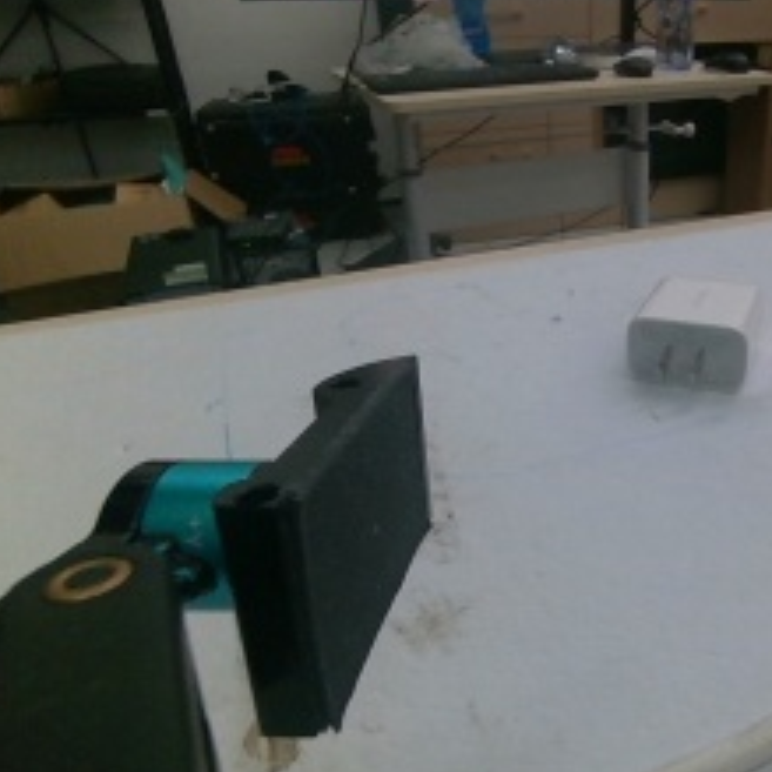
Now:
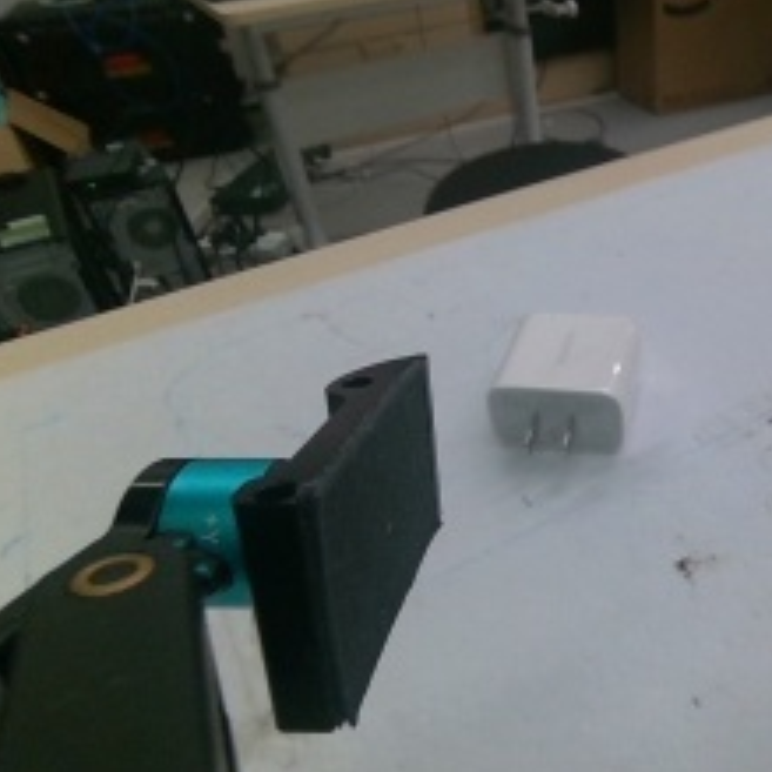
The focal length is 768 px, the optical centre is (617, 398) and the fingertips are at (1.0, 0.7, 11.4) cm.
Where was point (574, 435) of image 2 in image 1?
[700, 373]
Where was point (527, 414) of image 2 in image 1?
[660, 347]
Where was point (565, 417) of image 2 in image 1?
[695, 352]
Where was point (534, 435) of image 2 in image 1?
[663, 369]
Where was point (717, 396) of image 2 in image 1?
out of view
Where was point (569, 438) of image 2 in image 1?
[695, 377]
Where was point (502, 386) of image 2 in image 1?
[642, 317]
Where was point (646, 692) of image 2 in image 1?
[761, 549]
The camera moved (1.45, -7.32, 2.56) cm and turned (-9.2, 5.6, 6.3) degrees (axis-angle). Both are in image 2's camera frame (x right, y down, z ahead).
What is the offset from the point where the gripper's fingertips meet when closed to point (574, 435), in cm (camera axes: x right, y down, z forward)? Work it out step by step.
Same point in image 1: (700, 373)
Lens distortion: small
With the camera's turn undone = (700, 373) rotated by (9.2, -5.6, -6.3) degrees = (615, 243)
Shift in y = 243 - 435 = -192 px
Pixels from centre = 243 - 398 = -155 px
Depth = (focal length * move down - pixels from centre * move ahead) / shift = (768 * (-7.32) - (-155) * 2.56) / (-192) = (-5621.76 - (-396.8)) / (-192) = -5224.96 / (-192) = 27.2 cm
Right of the camera = (x - centre x) * depth / focal length = (574 - 617) * 27.2 / 768 = -1.5 cm
Down from the camera = (y - centre y) * depth / focal length = (435 - 398) * 27.2 / 768 = 1.3 cm
From the fingertips = (right, down, depth) - fingertips = (-1.5, 1.3, 27.2) - (1.0, 0.7, 11.4) = (-2.5, 0.6, 15.8) cm
Is that point where the fingertips would close? no
